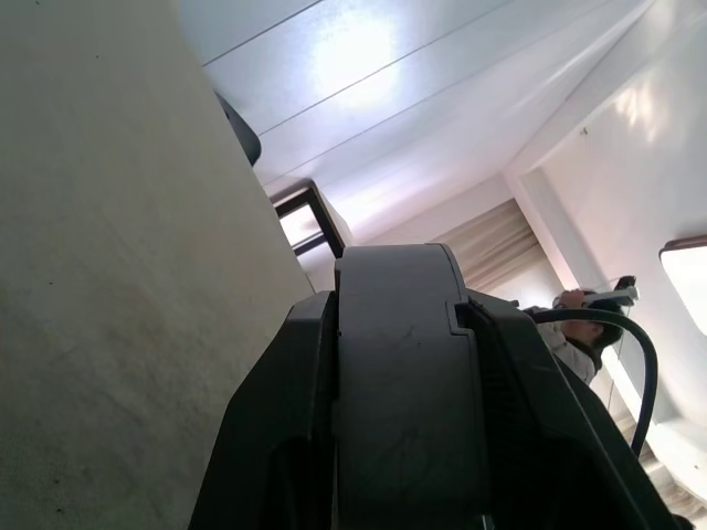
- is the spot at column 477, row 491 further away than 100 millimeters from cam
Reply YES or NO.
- NO.
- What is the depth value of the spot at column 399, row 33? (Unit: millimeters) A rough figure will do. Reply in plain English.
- Roughly 1046 millimeters.
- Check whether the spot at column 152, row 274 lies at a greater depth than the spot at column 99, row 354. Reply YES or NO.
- YES.
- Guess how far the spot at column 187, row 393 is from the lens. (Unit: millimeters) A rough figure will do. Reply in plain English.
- Depth: 214 millimeters.
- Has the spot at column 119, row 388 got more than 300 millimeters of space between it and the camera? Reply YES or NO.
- NO.
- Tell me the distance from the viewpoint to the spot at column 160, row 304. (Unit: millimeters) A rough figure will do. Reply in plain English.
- Roughly 230 millimeters from the viewpoint.
